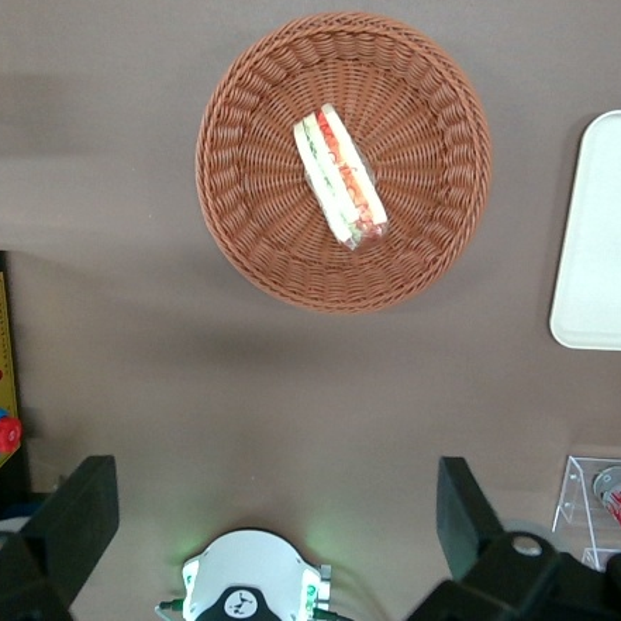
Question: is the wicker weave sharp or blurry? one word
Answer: sharp

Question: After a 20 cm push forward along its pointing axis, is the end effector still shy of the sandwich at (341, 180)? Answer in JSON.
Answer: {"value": true}

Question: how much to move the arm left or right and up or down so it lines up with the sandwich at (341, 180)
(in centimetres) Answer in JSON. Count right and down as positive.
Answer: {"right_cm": 3.2, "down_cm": -9.5}

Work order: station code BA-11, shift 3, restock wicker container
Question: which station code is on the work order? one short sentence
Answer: The station code is BA-11.

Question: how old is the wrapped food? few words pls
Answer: can't tell from a photo

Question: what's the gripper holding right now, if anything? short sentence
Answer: It isn't holding anything, the jaws are open and empty.

